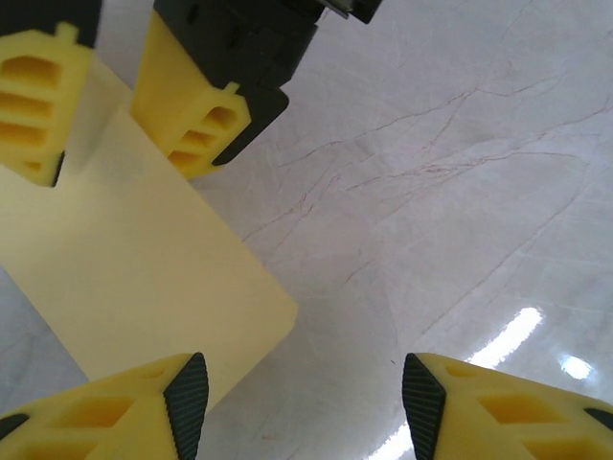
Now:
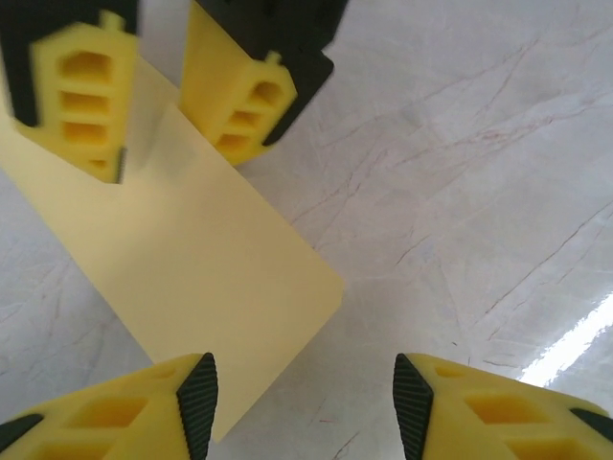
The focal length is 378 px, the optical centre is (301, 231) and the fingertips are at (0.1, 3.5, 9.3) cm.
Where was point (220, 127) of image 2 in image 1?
[172, 144]
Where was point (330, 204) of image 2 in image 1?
[283, 223]
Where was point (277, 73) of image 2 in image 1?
[234, 101]
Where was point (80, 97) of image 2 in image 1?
[20, 99]
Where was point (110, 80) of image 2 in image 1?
[57, 87]
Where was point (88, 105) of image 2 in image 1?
[28, 108]
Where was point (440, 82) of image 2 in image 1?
[391, 116]
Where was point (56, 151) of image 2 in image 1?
out of view
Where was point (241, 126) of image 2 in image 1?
[193, 144]
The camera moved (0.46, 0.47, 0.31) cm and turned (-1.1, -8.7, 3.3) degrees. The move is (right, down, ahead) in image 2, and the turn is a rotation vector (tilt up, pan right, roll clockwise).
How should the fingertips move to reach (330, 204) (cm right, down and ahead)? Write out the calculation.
In image 1: (283, 223)
Lens distortion: small
Without the rotation = (283, 223) rotated by (1.1, 8.7, -3.3) degrees = (340, 215)
Parallax in y = 215 - 204 = 11 px
Pixels from centre = 215 - 231 = -16 px
Depth = (focal length * move down - pixels from centre * move ahead) / parallax = (378 * 0.47 - (-16) * 0.31) / 11 = (177.66 - (-4.96)) / 11 = 182.62 / 11 = 16.6 cm
Right of the camera = (x - centre x) * depth / focal length = (330 - 301) * 16.6 / 378 = 1.3 cm
Down from the camera = (y - centre y) * depth / focal length = (204 - 231) * 16.6 / 378 = -1.2 cm
From the fingertips = (right, down, depth) - fingertips = (1.3, -1.2, 16.6) - (0.1, 3.5, 9.3) = (1.2, -4.7, 7.3) cm
If I closed now, would that point be between the fingertips? no
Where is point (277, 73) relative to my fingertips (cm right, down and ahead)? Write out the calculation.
In image 1: (234, 101)
Lens distortion: small
Without the rotation = (234, 101) rotated by (1.1, 8.7, -3.3) degrees = (284, 97)
Parallax in y = 97 - 73 = 24 px
Pixels from centre = 97 - 231 = -134 px
Depth = (focal length * move down - pixels from centre * move ahead) / parallax = (378 * 0.47 - (-134) * 0.31) / 24 = (177.66 - (-41.54)) / 24 = 219.2 / 24 = 9.1 cm
Right of the camera = (x - centre x) * depth / focal length = (277 - 301) * 9.1 / 378 = -0.6 cm
Down from the camera = (y - centre y) * depth / focal length = (73 - 231) * 9.1 / 378 = -3.8 cm
From the fingertips = (right, down, depth) - fingertips = (-0.6, -3.8, 9.1) - (0.1, 3.5, 9.3) = (-0.7, -7.3, -0.2) cm
If I closed now, would that point be between the fingertips? no
